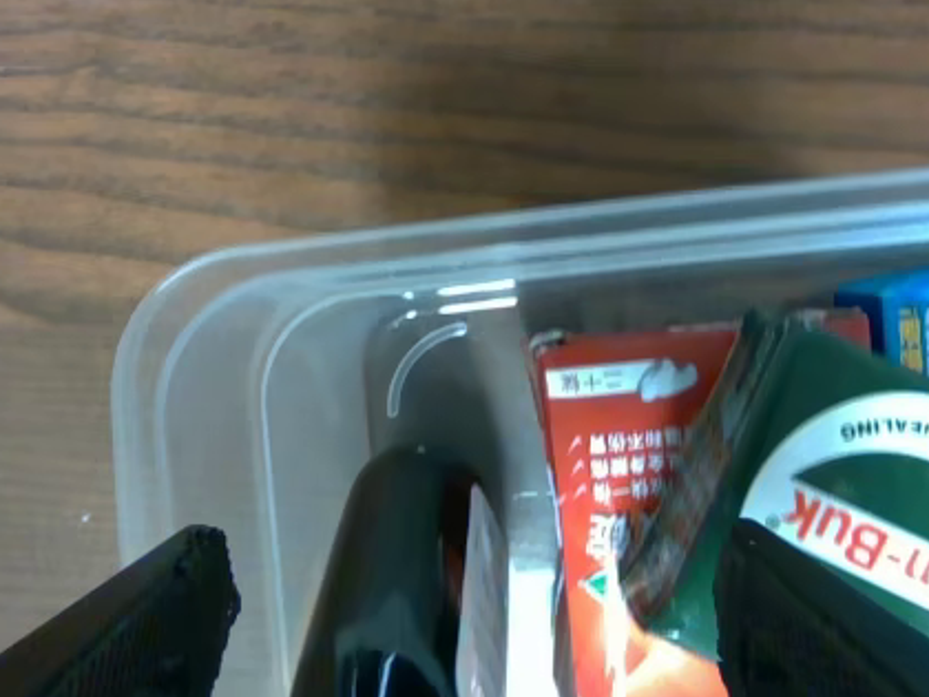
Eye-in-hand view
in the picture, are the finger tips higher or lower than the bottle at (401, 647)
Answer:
higher
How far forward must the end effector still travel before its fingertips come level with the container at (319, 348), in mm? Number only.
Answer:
96
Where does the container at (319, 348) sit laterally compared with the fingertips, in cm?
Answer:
3.6 to the left
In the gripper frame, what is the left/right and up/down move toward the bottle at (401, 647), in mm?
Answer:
8 to the left / 26 down
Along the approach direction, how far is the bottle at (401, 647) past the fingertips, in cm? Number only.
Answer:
0.8
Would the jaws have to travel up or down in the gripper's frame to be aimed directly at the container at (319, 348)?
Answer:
down
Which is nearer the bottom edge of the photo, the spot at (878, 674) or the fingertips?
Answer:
the spot at (878, 674)
